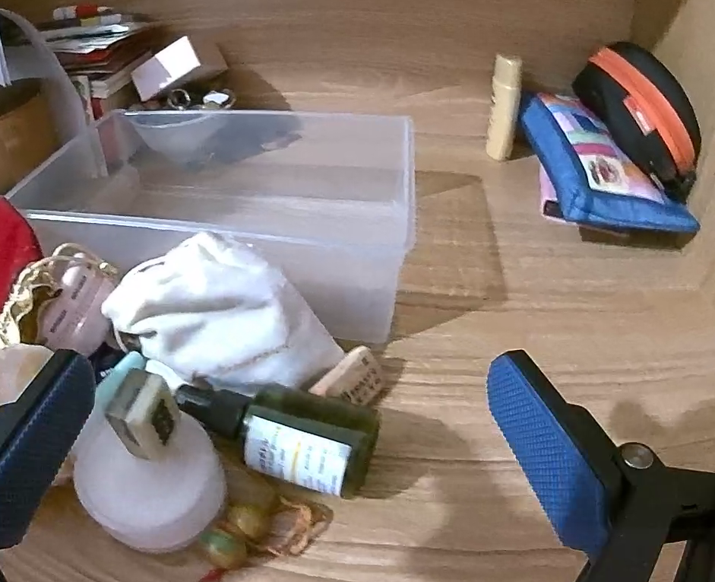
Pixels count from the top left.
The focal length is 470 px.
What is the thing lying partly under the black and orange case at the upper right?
It is a blue pouch with a colourful patterned front.
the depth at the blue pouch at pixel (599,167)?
307 mm.
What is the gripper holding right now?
Nothing, its jaws are open
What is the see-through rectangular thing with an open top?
A clear plastic bin
